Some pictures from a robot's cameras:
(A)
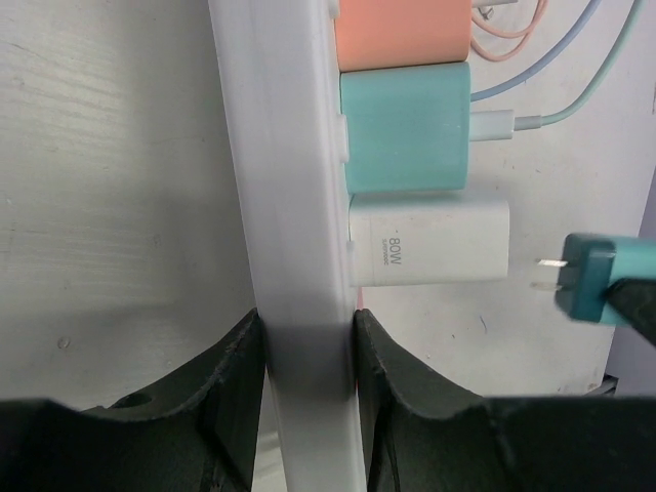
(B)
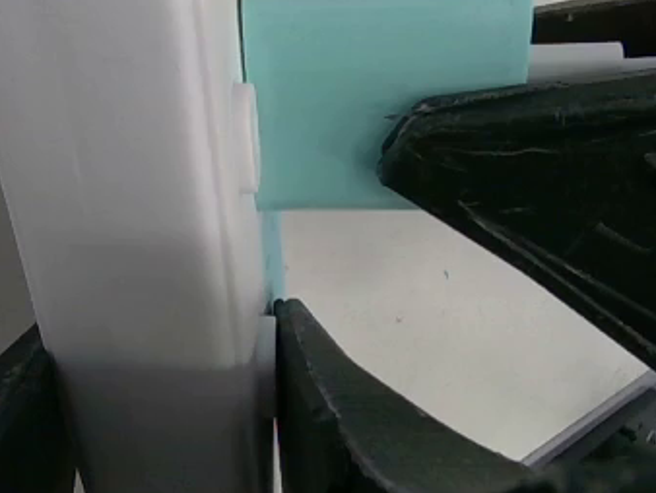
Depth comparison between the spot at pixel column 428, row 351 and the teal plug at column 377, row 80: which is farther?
It's the spot at pixel column 428, row 351.
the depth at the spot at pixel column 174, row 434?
It's about 4.4 in away.
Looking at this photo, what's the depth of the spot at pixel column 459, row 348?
13.2 in from the camera.
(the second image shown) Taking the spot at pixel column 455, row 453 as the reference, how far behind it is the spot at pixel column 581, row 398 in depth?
The spot at pixel column 581, row 398 is 16.3 in farther back.
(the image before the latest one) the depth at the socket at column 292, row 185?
Approximately 4.4 in.
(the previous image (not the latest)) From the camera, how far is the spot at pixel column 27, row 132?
The depth is 4.8 in.
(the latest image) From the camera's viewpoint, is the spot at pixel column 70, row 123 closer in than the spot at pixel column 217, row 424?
yes
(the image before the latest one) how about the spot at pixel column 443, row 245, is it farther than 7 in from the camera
no
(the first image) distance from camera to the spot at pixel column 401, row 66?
The camera is 4.9 in from the spot at pixel column 401, row 66.
